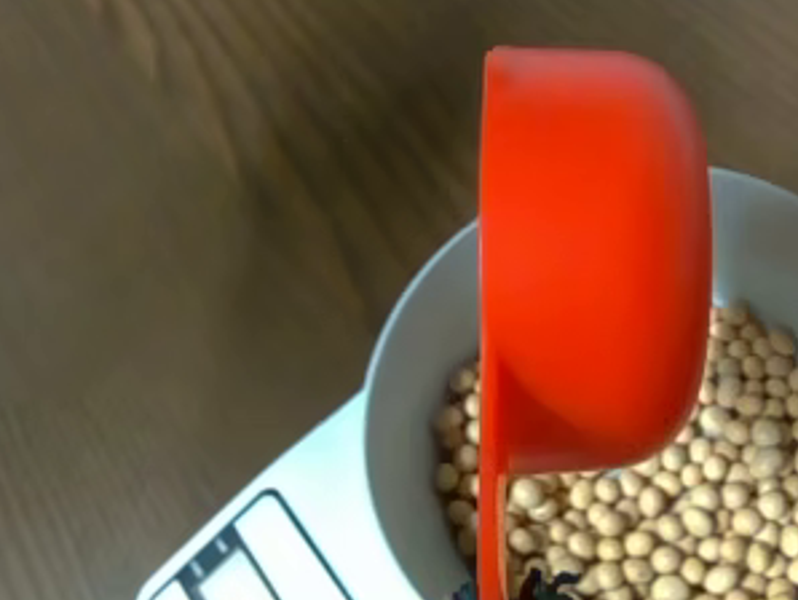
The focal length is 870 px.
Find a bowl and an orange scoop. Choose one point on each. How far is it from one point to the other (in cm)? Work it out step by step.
Bowl: at (793, 263), depth ≈ 20.0 cm
Orange scoop: at (595, 218), depth ≈ 10.3 cm
Difference across the image ≈ 5.9 cm
Depth difference = 20.0 - 10.3 = 9.7 cm
Total distance = √(difference across the image² + depth difference²) = √(5.9² + 9.7²) = 11.4 cm
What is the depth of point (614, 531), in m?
0.203
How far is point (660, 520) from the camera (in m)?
0.203
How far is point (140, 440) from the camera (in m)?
0.305
